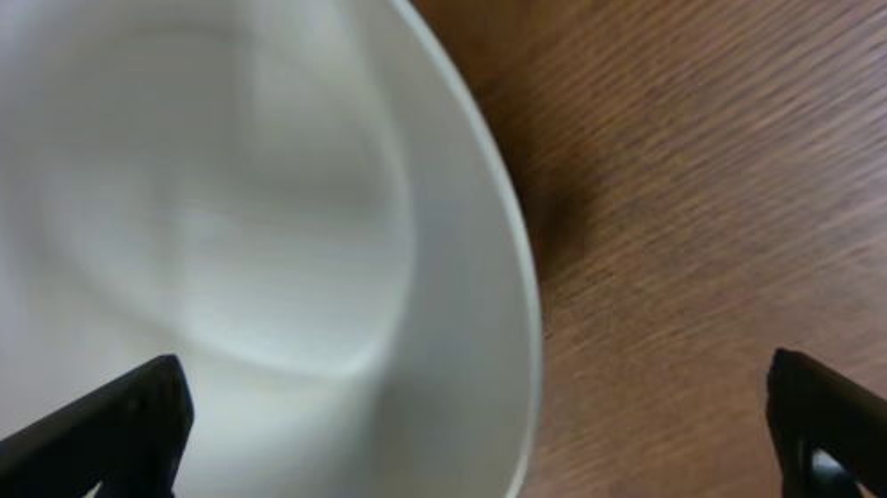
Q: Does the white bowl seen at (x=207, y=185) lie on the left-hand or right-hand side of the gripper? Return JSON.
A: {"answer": "left"}
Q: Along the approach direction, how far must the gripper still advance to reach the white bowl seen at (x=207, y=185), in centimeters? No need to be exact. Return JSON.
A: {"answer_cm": 8}
